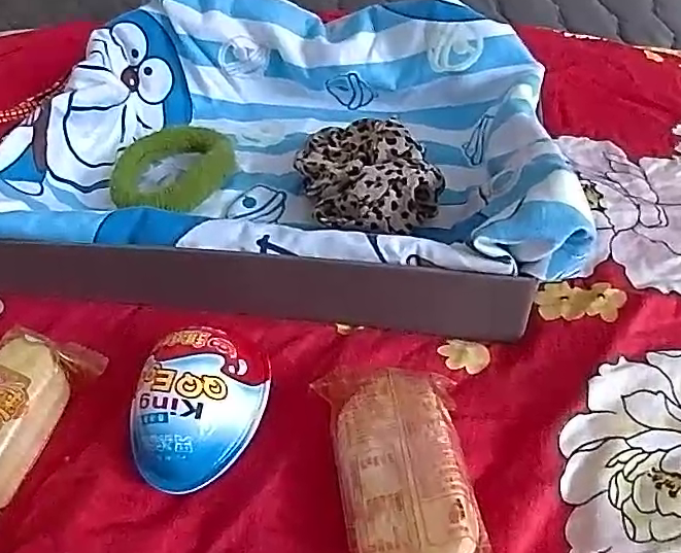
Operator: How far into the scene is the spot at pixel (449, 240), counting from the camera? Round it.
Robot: 29 cm, roughly.
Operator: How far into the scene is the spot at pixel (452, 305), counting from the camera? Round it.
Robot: 26 cm, roughly.
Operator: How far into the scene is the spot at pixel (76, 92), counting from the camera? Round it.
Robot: 37 cm, roughly.
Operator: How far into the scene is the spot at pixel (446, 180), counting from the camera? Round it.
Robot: 36 cm, roughly.
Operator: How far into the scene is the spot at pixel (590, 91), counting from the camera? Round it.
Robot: 44 cm, roughly.
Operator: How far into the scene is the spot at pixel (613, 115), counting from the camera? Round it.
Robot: 42 cm, roughly.
